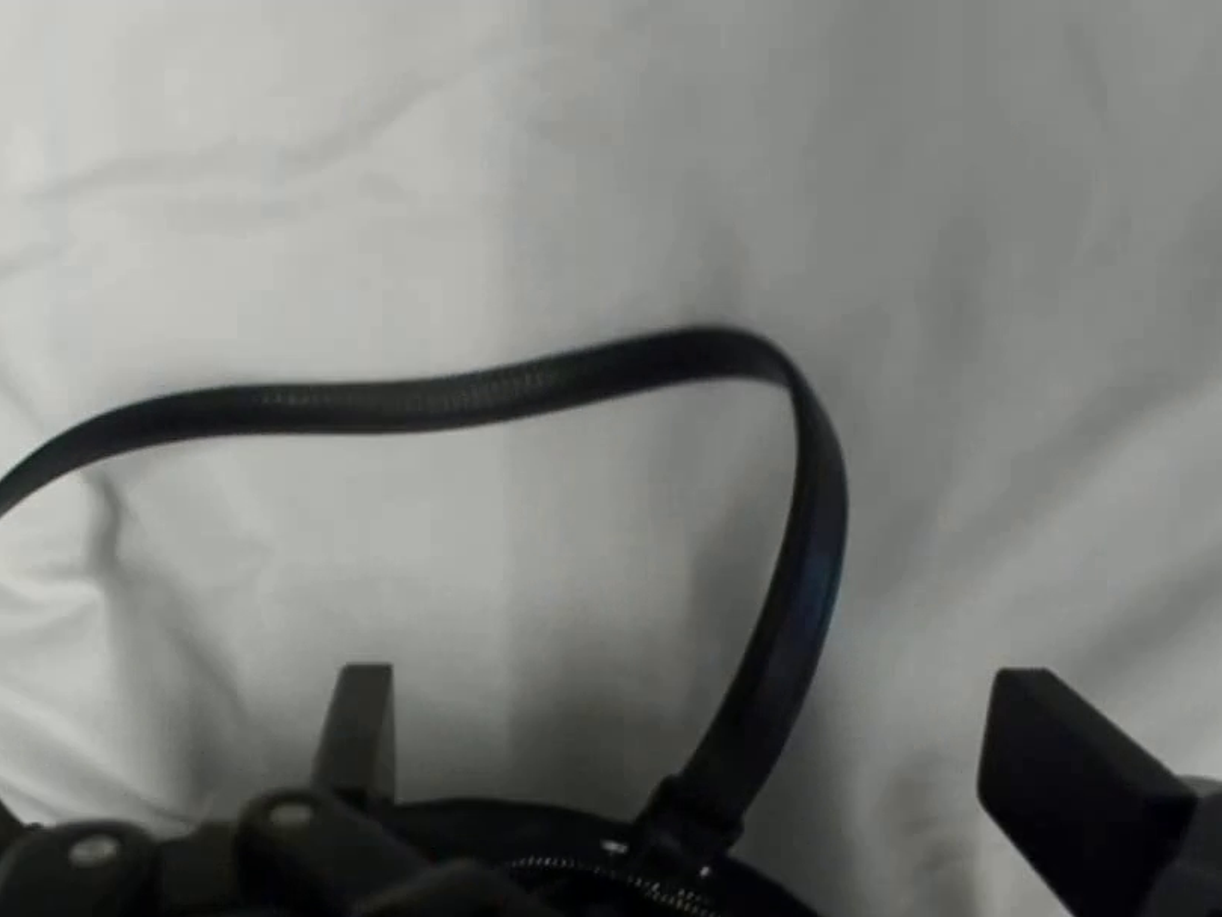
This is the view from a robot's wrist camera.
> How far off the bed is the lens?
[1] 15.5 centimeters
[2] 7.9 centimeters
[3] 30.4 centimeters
3
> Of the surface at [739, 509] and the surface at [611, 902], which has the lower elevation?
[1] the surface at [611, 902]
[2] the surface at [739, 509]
2
